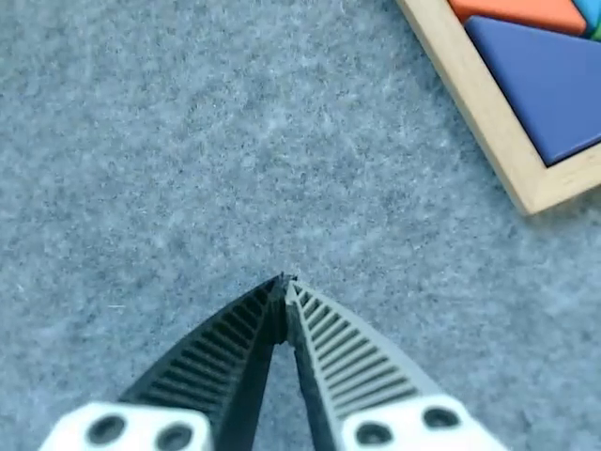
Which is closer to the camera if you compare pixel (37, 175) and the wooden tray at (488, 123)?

The wooden tray at (488, 123).

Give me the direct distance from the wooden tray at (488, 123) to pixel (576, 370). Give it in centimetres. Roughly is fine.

8 centimetres.

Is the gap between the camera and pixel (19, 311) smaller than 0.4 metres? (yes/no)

Yes.

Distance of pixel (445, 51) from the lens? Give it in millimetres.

127 millimetres.

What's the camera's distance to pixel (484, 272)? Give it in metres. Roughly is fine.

0.13 metres.

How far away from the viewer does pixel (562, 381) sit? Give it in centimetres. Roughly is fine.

12 centimetres.

